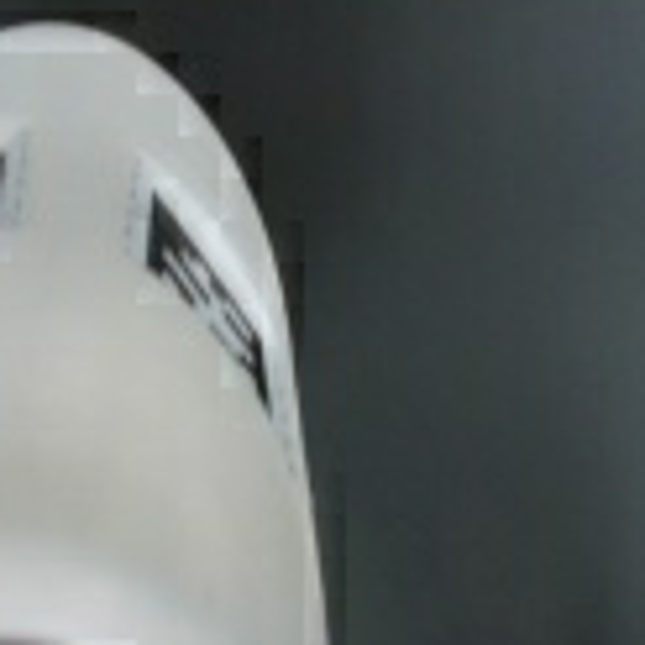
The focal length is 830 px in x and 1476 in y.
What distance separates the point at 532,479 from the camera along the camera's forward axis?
21.7 cm

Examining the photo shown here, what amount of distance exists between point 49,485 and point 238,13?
12.6cm

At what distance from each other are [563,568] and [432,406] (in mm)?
45

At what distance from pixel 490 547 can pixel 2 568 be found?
0.166 metres

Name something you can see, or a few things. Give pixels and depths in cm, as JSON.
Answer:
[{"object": "shade", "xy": [70, 527], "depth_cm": 7.3}]

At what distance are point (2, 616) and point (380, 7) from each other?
14.2 cm

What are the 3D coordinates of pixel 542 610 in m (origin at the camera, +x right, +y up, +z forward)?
(0.059, -0.043, 0.223)

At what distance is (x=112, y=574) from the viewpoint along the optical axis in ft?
0.239

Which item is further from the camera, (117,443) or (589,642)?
(589,642)

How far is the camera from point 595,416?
0.710ft

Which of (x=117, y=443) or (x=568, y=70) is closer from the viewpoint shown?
(x=117, y=443)

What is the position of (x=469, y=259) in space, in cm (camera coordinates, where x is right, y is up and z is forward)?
(3.6, 0.9, 20.6)

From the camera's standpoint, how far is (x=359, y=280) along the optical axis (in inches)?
8.00

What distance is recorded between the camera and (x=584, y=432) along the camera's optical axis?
0.711ft

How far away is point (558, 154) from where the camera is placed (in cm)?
20.5

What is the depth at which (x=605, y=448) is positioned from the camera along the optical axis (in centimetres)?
21.8

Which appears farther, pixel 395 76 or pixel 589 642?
pixel 589 642

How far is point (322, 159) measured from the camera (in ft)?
0.649
